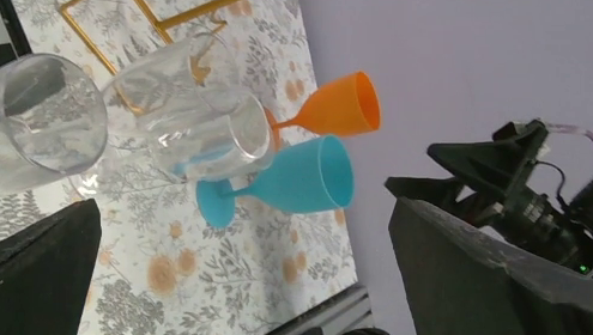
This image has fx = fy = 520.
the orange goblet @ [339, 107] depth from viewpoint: 26.8 in.
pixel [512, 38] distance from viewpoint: 33.7 in.
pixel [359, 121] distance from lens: 26.4 in.
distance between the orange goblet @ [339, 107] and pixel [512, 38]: 14.4 in.
